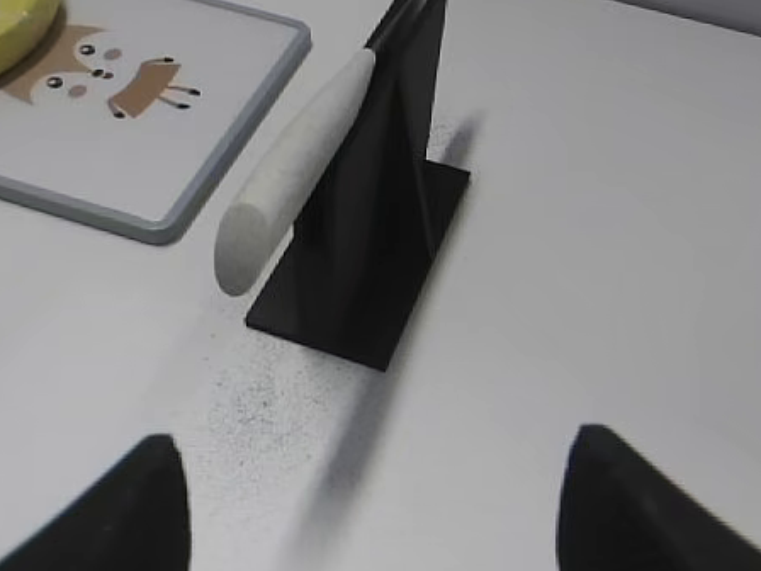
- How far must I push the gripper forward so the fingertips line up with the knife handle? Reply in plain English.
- The knife handle: 6.6 inches.
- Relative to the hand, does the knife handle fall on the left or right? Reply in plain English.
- Left.
